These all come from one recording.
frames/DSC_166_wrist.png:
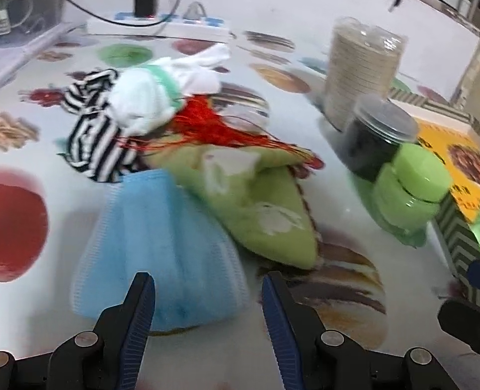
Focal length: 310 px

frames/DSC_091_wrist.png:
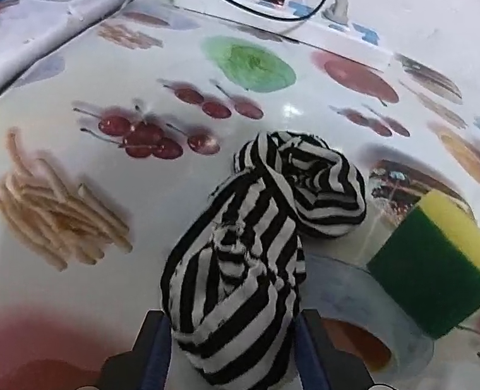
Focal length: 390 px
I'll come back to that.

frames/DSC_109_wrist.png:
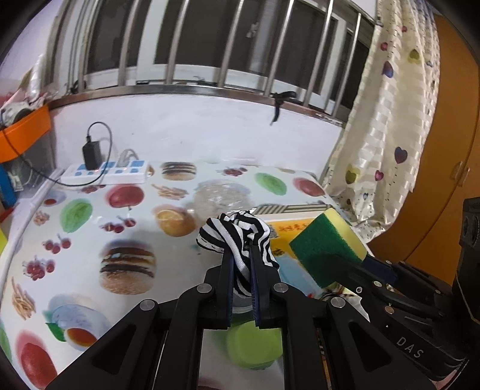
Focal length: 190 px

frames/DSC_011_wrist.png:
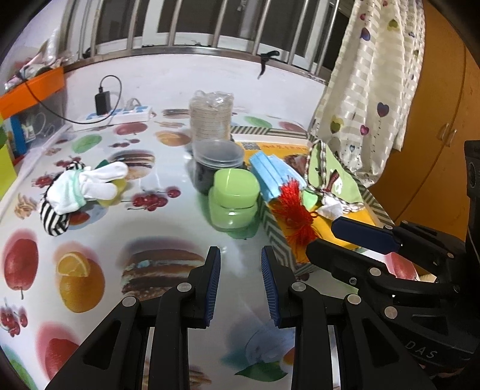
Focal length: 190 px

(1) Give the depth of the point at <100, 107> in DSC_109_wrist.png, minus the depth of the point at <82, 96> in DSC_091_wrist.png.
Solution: 0.126 m
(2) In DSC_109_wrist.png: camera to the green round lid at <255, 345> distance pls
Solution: 0.137 m
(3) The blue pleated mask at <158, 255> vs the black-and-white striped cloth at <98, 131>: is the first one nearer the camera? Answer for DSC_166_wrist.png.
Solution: yes
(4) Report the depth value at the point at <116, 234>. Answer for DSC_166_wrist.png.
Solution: 0.143 m
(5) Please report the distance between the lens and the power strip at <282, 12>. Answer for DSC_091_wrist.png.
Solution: 0.396 m
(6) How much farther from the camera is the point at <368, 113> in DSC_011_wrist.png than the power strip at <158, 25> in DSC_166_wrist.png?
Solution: 0.143 m
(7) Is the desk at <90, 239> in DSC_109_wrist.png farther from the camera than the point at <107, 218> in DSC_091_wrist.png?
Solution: yes
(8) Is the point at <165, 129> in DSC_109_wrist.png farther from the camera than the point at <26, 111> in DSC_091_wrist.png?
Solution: yes
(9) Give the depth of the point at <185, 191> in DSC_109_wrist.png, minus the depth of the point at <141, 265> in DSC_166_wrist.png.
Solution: 0.274 m
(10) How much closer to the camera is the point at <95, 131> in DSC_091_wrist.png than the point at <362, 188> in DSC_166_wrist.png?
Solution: 0.068 m
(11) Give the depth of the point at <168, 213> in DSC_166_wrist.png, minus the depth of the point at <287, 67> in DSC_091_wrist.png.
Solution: -0.191 m
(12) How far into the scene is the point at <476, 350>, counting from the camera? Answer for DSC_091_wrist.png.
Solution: 0.168 m
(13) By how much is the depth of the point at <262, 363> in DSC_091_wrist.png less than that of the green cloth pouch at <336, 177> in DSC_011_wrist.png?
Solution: 0.150 m
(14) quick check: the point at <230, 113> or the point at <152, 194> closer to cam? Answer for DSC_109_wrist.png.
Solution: the point at <152, 194>
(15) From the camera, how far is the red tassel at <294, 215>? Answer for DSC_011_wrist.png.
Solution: 0.228 m
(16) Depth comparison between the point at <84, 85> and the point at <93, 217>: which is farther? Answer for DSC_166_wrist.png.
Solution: the point at <84, 85>
